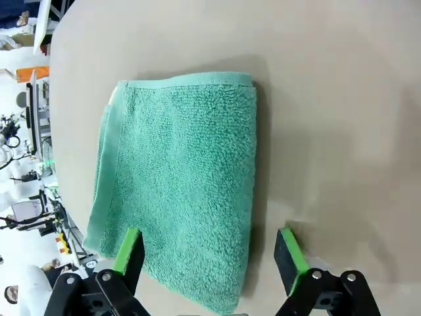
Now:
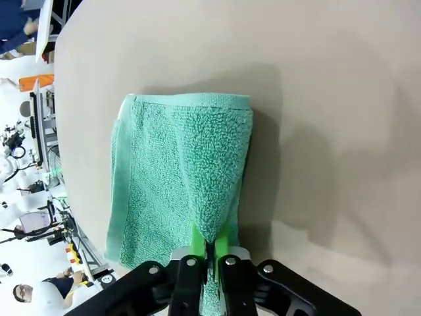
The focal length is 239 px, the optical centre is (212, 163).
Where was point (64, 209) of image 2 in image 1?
[55, 198]
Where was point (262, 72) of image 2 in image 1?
[207, 65]
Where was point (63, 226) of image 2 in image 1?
[54, 216]
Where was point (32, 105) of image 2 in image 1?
[28, 96]
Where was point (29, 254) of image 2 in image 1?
[20, 243]
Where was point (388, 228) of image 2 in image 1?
[310, 199]
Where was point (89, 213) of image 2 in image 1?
[76, 198]
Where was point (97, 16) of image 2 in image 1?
[89, 14]
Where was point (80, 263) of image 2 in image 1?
[69, 252]
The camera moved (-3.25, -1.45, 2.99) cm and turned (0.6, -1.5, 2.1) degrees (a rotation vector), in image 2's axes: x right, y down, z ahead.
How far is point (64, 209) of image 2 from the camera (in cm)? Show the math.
In image 1: (55, 198)
Lens distortion: too large to triangulate
Depth ≈ 150.1 cm
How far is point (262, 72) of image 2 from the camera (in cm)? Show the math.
In image 1: (207, 65)
Lens distortion: too large to triangulate
Depth ≈ 13.5 cm
